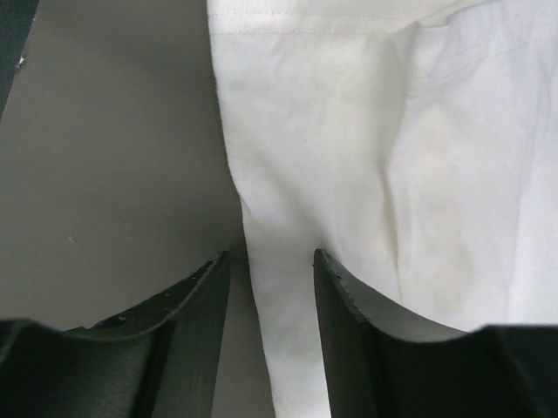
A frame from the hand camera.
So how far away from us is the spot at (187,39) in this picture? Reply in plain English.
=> It's about 12.1 centimetres away.
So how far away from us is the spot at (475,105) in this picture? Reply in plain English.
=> It's about 15.1 centimetres away.
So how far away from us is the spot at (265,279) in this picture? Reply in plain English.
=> It's about 15.8 centimetres away.
